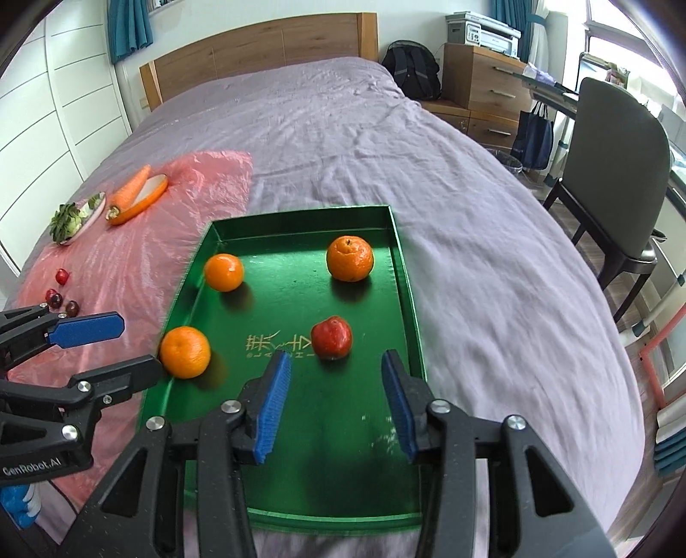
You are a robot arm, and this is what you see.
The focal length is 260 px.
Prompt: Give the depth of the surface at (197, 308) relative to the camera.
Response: 24.8 cm

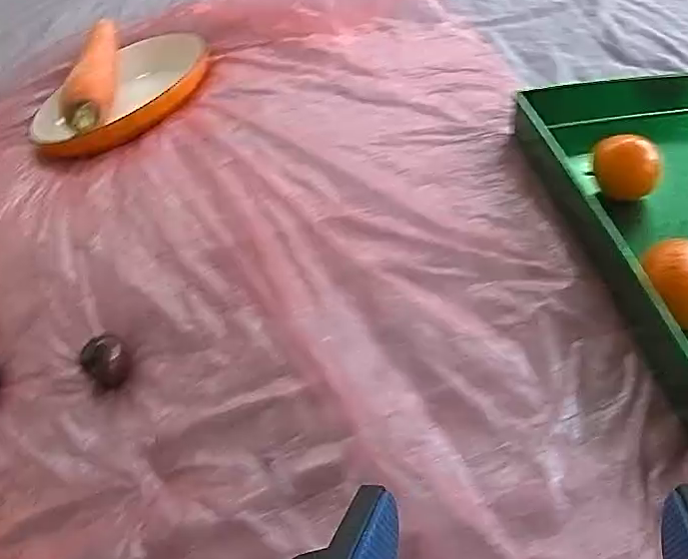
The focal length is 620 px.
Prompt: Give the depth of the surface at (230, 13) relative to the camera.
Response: 52.6 cm

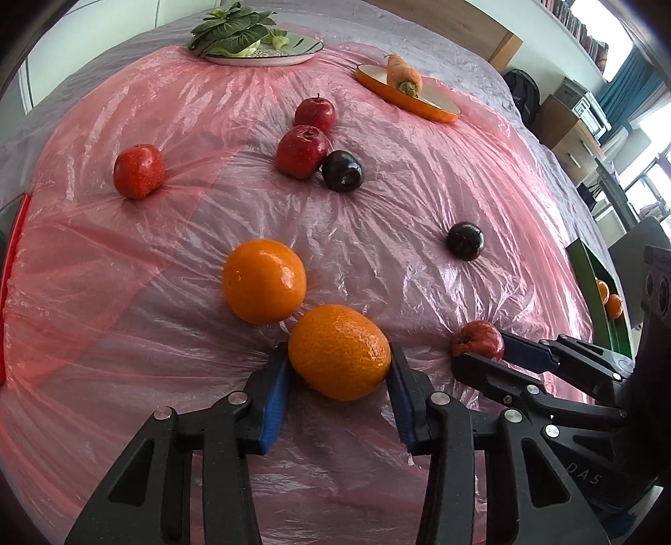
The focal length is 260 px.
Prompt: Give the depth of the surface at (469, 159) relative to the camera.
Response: 22.9 cm

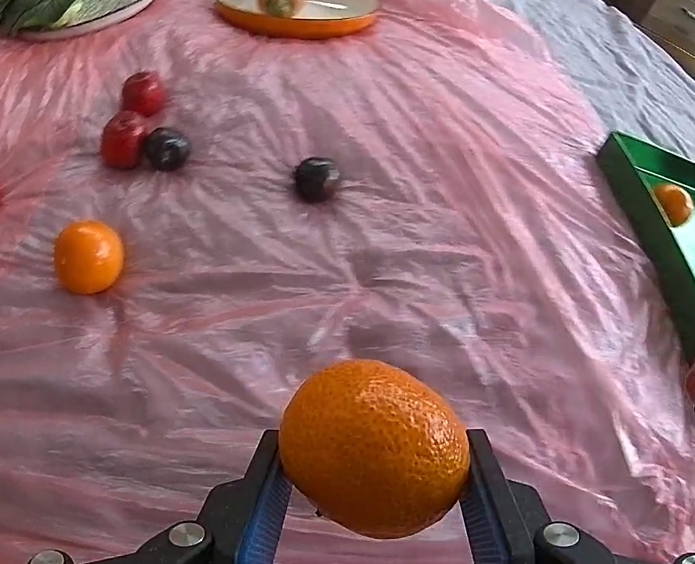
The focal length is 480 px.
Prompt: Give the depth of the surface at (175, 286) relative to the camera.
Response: 23.1 cm

